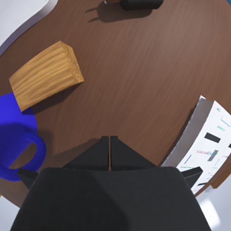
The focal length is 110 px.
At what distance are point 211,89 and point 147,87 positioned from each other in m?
0.10

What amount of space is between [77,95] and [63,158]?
9.1 centimetres

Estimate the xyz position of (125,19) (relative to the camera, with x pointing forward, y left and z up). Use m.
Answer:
(0.076, -0.011, 0.090)

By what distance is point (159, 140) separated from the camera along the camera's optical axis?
0.12m

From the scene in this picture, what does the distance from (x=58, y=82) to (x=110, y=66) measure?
0.05 metres

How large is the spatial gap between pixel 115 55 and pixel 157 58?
0.04 m

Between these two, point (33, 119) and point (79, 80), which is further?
point (33, 119)

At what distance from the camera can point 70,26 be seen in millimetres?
75

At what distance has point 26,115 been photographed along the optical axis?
3.67 inches

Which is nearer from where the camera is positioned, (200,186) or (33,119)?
(33,119)

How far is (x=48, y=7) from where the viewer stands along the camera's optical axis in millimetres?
57

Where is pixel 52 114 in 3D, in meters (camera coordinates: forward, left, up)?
(0.108, 0.069, 0.001)

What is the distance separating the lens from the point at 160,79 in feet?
0.33

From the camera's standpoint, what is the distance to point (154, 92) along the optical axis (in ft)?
0.34

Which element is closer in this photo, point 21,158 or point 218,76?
point 218,76

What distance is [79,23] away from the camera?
7.5 centimetres

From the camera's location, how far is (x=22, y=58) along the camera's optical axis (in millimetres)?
81
